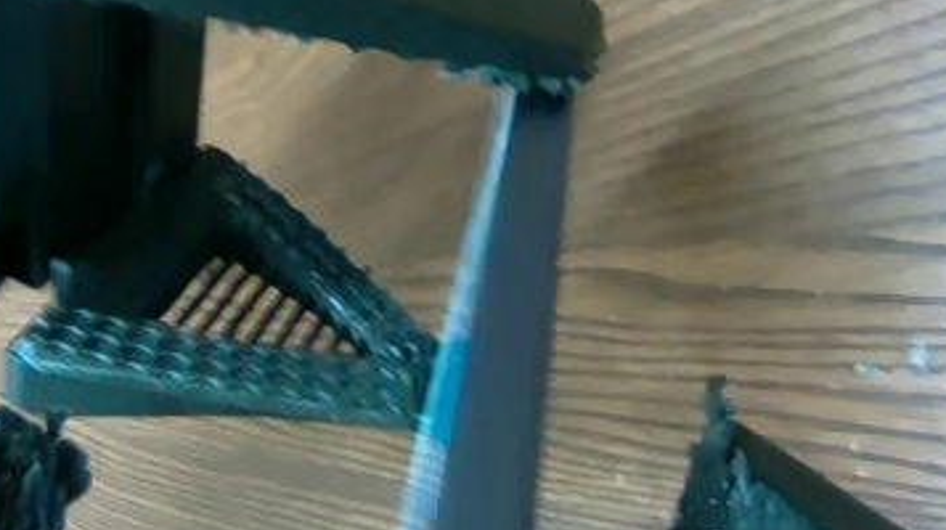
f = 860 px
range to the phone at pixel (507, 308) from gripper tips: 25 millimetres
